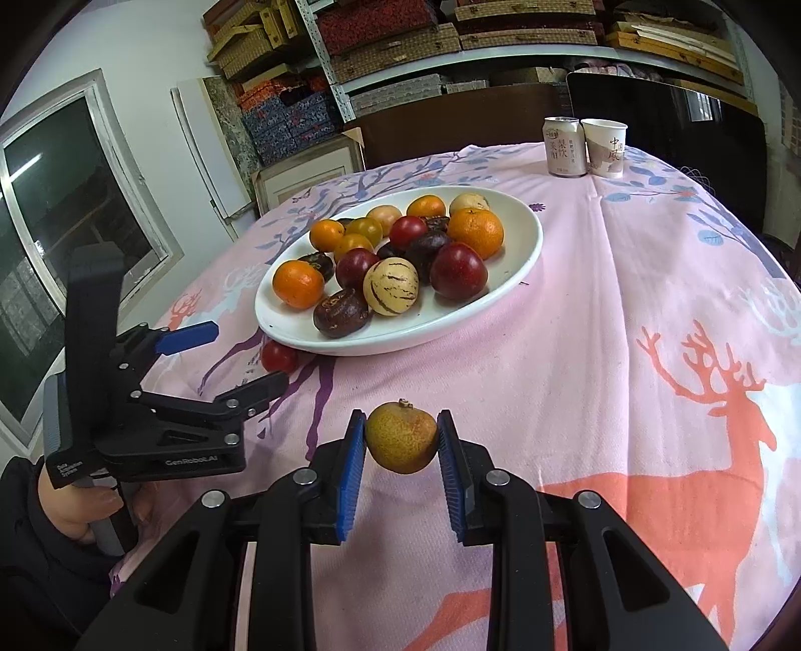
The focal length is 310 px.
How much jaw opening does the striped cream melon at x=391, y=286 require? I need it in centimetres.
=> 3.9 centimetres, roughly.
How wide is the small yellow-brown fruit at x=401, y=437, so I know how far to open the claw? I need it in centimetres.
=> My estimate is 2.8 centimetres.
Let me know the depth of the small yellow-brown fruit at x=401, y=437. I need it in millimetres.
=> 103 millimetres, roughly.
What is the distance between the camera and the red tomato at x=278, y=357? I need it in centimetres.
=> It's about 21.4 centimetres away.
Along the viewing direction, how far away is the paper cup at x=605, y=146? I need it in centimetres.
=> Its depth is about 29.6 centimetres.
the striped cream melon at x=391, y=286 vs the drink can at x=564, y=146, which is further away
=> The drink can sits farther back.
